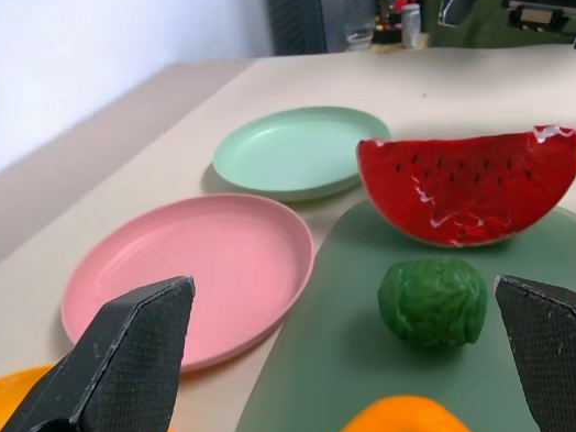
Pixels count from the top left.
Q1. If the green ball were pushed a little toward the left edge of the frame, would it get farther from the centre?
A1. No.

Q2. Which way should the wrist camera pan, left or right, to push the green ball out of the image soonest?
A2. Left.

